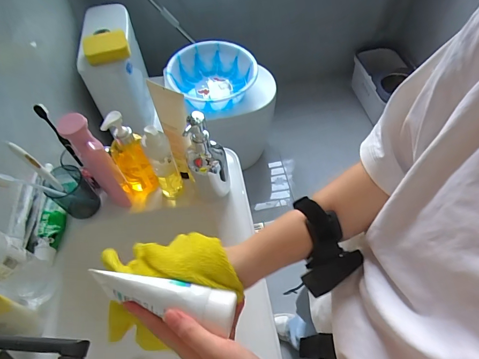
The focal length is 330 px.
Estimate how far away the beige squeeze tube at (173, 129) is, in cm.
61.2
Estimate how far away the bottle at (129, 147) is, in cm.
63.1
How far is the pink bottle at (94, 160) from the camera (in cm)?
58.8
